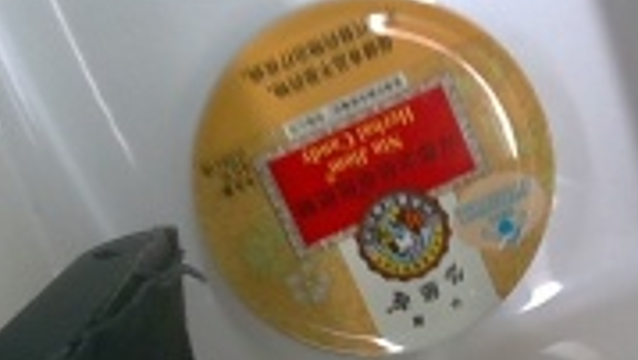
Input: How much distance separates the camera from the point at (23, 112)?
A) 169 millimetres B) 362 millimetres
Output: A
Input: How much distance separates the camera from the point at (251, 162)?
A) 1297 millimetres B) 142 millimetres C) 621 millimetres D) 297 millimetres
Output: B
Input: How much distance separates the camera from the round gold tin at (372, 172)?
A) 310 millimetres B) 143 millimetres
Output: B
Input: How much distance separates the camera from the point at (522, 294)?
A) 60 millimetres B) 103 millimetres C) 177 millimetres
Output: C
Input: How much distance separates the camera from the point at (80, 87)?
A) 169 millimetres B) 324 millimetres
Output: A
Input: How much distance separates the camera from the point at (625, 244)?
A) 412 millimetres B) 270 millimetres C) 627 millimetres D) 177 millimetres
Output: D
